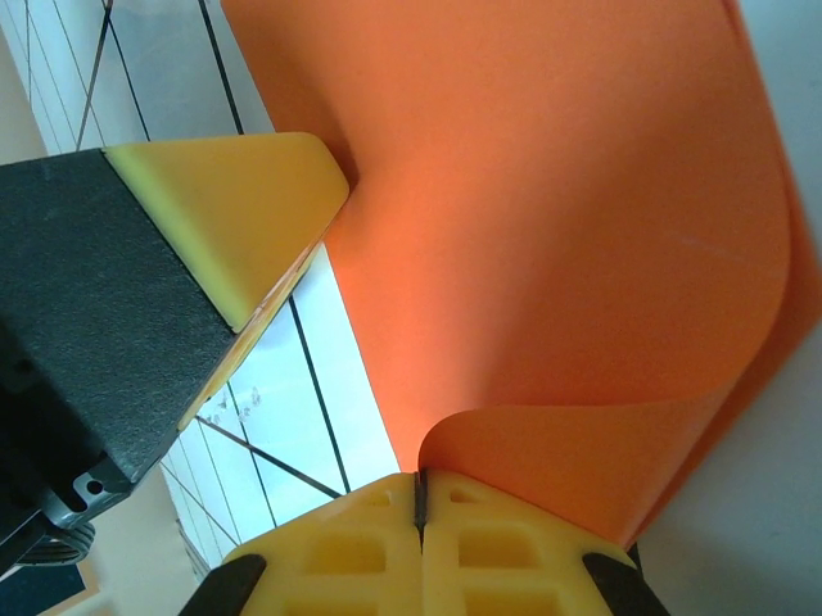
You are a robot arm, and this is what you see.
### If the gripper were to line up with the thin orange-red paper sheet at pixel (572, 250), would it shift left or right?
right

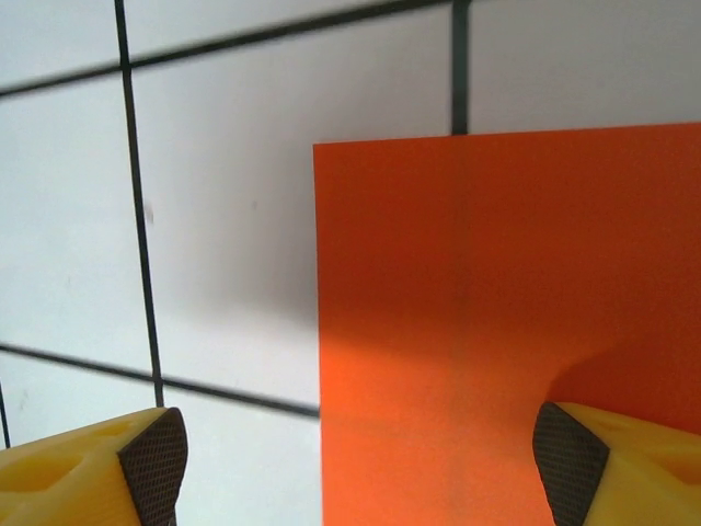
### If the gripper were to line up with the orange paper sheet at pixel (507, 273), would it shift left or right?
right

